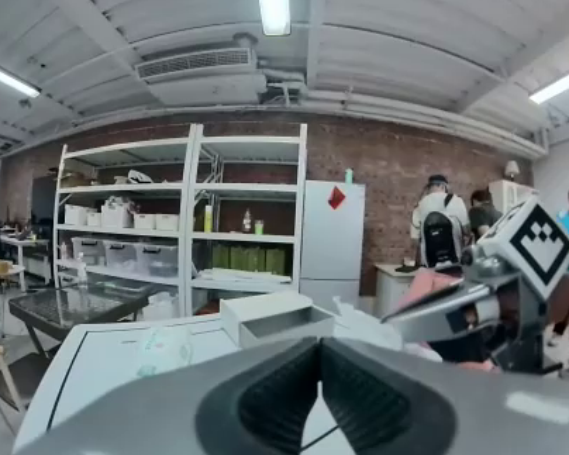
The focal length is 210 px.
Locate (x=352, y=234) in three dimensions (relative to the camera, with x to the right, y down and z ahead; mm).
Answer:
(586, 60, 1762)

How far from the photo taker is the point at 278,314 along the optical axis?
1.927ft

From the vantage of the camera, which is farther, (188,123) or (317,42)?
(188,123)

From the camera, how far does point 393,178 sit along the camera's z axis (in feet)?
7.740

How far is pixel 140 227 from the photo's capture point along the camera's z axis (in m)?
1.977

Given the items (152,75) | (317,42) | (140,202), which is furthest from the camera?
(140,202)

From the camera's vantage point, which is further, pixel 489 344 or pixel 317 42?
pixel 317 42

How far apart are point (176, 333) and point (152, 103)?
3389 mm

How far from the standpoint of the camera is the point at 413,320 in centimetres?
16.5

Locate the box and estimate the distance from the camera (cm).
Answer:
[275, 313], 55.7 cm

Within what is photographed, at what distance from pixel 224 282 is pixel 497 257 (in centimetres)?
188.1

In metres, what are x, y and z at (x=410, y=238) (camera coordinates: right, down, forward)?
(1.541, 0.134, 2.331)

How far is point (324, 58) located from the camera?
190.5 centimetres

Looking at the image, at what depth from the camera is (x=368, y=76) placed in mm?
2061

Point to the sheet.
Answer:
(358, 326)

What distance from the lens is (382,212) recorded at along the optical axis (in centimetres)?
236.5

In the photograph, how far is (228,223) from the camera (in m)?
2.473

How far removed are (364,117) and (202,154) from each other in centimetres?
198.0

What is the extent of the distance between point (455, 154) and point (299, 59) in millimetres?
2353
